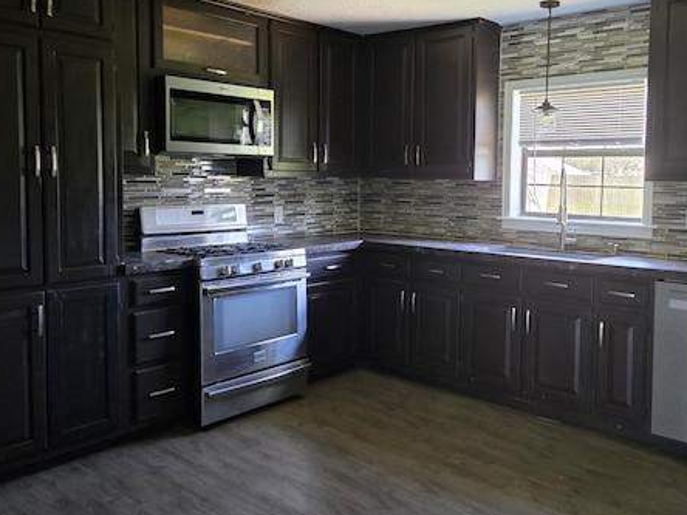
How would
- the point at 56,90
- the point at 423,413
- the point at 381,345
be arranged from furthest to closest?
1. the point at 381,345
2. the point at 423,413
3. the point at 56,90

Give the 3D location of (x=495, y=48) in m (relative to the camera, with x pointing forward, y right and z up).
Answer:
(4.36, 1.06, 1.46)

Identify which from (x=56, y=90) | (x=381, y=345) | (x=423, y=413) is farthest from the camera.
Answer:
(x=381, y=345)

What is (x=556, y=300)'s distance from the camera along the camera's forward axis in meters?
3.56

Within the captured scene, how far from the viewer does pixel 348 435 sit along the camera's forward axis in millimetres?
3525

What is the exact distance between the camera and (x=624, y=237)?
385 cm

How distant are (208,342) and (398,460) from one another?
121 cm

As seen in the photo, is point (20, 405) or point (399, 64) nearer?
point (20, 405)

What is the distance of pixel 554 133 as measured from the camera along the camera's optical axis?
421cm

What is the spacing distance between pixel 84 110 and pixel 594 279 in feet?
8.89

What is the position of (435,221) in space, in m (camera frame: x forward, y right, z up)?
(4.89, 0.71, 0.27)

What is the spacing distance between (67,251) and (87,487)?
1.06m

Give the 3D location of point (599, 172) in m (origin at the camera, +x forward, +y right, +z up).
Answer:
(4.02, 1.65, 0.55)

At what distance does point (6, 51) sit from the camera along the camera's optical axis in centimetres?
289

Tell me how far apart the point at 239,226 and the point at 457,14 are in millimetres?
2008

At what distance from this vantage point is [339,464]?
317 centimetres

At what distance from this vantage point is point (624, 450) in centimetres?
325

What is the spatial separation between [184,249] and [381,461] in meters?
1.70

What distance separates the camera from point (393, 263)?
441cm

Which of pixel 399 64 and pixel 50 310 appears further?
pixel 399 64

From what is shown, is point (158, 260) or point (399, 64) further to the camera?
point (399, 64)

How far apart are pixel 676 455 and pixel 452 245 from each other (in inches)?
70.9

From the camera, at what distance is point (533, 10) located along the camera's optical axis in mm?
3926
